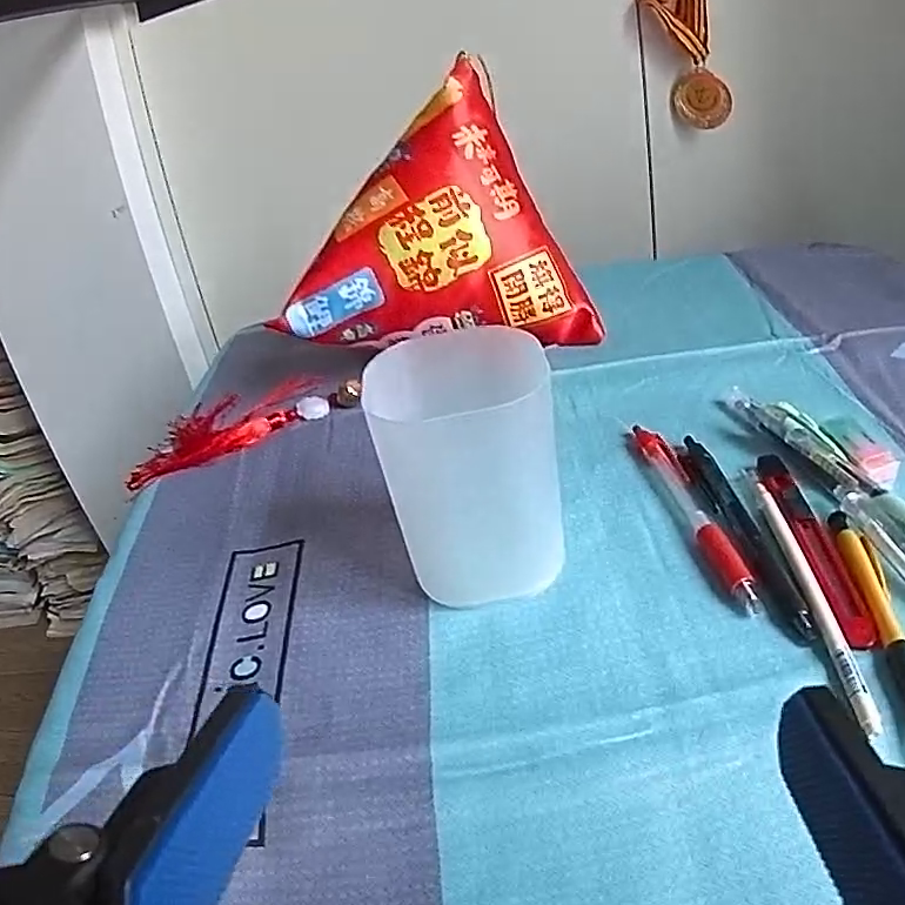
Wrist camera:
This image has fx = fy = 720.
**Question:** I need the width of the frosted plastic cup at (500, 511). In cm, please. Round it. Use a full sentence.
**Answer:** To fit around the frosted plastic cup at (500, 511), the fingers should spread 6 cm.

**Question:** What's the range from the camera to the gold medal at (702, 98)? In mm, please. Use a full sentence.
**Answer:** Relative to the camera, the gold medal at (702, 98) sits at a depth of 656 mm.

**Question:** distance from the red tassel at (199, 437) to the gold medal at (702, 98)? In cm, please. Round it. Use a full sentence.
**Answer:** The distance of the red tassel at (199, 437) from the gold medal at (702, 98) is about 59 cm.

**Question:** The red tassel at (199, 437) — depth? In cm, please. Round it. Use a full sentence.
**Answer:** The z-distance from the camera to the red tassel at (199, 437) is 42 cm.

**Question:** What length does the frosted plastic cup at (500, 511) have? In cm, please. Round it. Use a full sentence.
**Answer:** Tip to tip, the frosted plastic cup at (500, 511) measures about 11 cm.

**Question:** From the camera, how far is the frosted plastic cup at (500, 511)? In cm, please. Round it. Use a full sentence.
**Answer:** From where the picture was taken, the frosted plastic cup at (500, 511) is about 27 cm away.

